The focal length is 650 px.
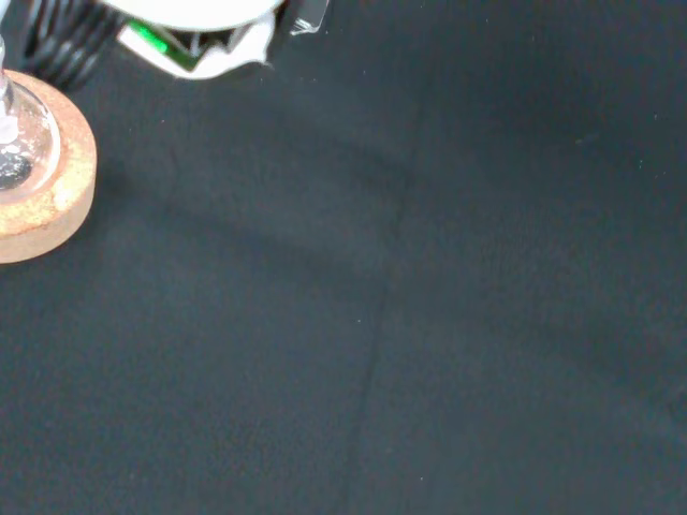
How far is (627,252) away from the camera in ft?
1.425

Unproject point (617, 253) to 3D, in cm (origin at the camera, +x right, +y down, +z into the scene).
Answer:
(17.6, -0.3, 43.0)

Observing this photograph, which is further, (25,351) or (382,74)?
(382,74)

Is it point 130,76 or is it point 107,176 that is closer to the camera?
point 107,176

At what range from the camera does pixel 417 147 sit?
1.304 ft

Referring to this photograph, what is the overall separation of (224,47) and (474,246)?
7.02 inches

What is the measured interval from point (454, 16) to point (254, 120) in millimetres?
187

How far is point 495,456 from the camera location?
1.095 ft

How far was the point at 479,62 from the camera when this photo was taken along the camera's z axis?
0.451 metres

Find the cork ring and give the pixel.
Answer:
[40, 200]

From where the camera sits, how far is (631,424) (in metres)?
0.378

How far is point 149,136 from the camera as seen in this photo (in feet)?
1.075

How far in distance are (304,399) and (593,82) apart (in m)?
0.342

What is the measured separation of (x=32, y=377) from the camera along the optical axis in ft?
0.865

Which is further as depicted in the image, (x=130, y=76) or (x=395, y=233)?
(x=395, y=233)

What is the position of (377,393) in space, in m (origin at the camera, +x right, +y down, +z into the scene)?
(0.015, 0.066, 0.321)

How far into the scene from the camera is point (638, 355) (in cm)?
40.2

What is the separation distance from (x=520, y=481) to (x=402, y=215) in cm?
15.3
